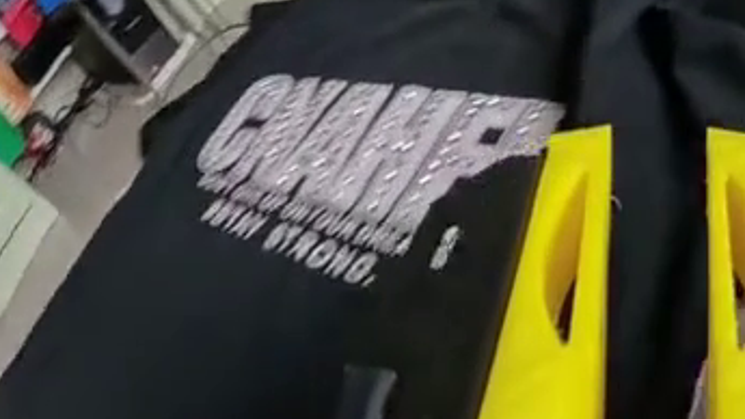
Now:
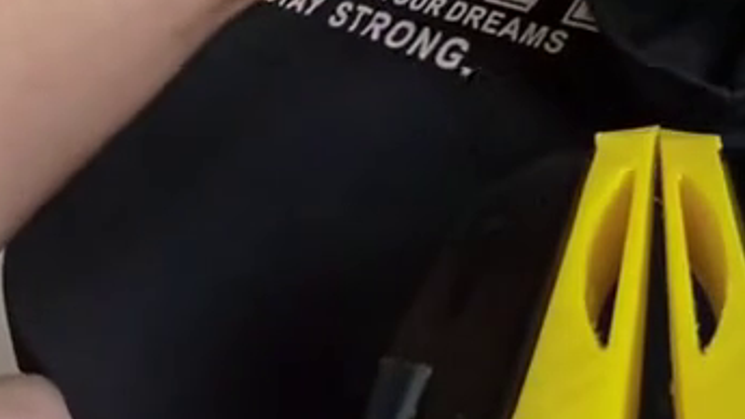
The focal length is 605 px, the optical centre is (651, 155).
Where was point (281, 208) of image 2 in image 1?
[231, 396]
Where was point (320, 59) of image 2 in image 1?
[260, 271]
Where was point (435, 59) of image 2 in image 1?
[348, 273]
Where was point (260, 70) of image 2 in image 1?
[212, 279]
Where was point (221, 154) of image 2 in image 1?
[181, 351]
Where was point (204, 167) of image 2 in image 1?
[167, 361]
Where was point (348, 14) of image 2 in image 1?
[282, 231]
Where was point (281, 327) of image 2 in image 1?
out of view
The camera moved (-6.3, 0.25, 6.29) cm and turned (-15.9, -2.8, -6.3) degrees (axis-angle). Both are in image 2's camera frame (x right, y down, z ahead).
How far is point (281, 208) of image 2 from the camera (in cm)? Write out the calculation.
Match in image 1: (231, 396)
Lens distortion: too large to triangulate
Depth ≈ 29.7 cm
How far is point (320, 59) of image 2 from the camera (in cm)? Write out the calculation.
Match in image 1: (260, 271)
Lens distortion: too large to triangulate
Depth ≈ 33.7 cm
